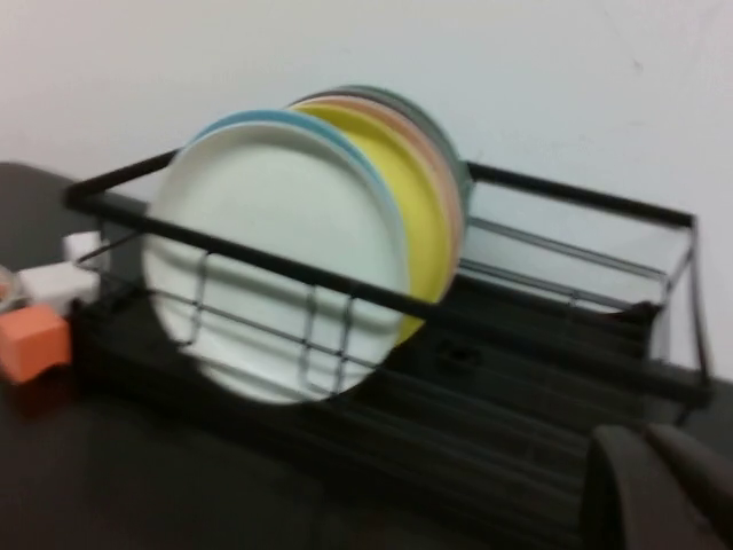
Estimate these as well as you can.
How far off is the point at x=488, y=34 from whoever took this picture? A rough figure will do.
about 618 mm
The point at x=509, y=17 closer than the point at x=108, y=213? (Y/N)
N
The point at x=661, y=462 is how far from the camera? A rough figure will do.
about 101 mm
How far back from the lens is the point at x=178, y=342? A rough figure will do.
about 492 mm
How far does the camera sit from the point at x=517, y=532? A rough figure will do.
about 416 mm
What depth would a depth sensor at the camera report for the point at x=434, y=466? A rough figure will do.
about 449 mm
